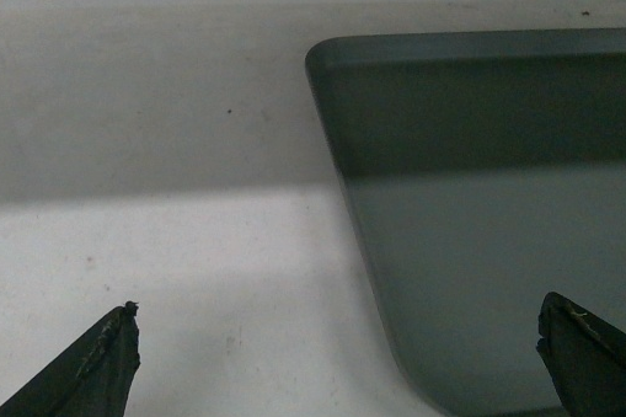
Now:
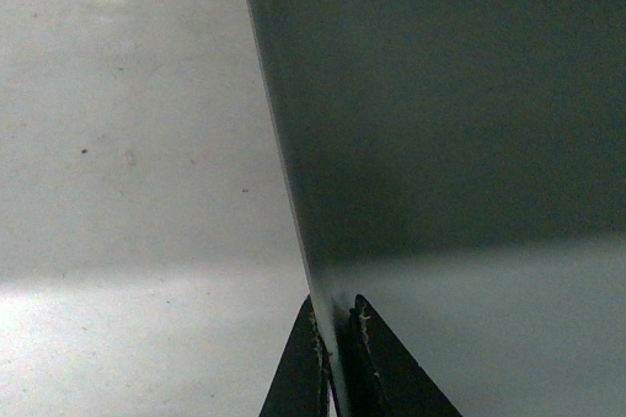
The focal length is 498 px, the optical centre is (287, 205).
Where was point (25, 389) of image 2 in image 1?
[209, 258]
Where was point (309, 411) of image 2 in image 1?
on the gripper
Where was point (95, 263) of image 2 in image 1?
[248, 182]
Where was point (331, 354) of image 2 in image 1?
on the gripper
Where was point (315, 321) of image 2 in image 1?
on the gripper
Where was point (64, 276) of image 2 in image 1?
[227, 189]
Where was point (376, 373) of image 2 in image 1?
on the gripper
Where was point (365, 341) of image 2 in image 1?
on the gripper
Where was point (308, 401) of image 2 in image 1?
on the gripper
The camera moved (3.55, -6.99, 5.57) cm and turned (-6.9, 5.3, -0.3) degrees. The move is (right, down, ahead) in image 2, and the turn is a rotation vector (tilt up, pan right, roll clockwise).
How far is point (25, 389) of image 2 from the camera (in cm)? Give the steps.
Match in image 1: (209, 258)
Lens distortion: small
Corrected for the turn = (209, 258) rotated by (6.9, -5.3, 0.3) degrees = (161, 198)
Disparity in y = 198 − 389 = -191 px
Pixels from centre = 198 − 205 = -7 px
Depth = (focal length × move down − pixels from centre × move ahead) / disparity = (498 × (-6.99) − (-7) × 5.57) / (-191) = (-3481.02 − (-38.99)) / (-191) = -3442.03 / (-191) = 18.0 cm
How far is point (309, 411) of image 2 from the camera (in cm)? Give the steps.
Match in image 1: it moves with the camera, so can't triangulate
Depth by eye ≈ 6.8 cm
